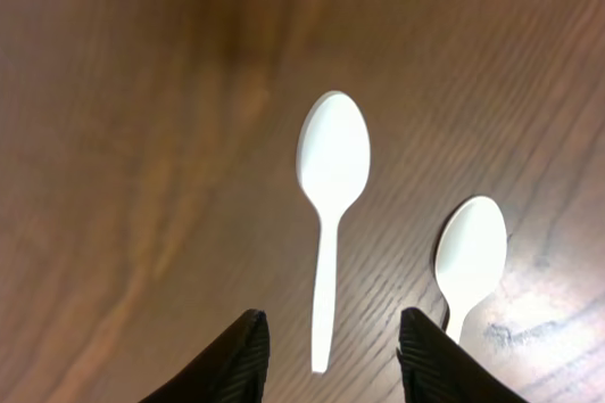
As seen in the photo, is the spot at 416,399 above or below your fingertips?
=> below
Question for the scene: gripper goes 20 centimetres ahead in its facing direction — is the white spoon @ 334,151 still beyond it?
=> no
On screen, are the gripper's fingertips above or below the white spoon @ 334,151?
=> below
